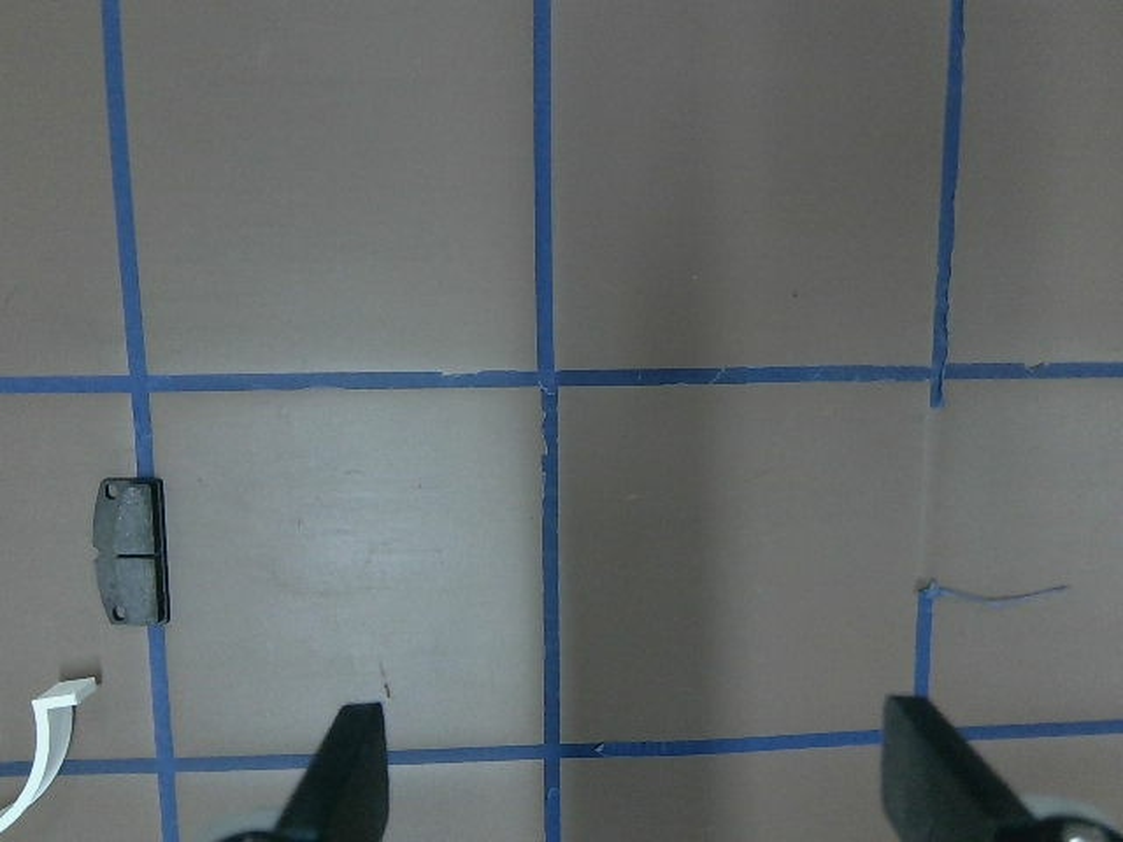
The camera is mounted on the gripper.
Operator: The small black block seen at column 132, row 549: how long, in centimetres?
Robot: 8.9cm
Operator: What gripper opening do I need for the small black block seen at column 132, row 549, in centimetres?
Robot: 4.2cm
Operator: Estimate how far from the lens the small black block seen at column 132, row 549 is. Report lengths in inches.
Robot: 18.9in
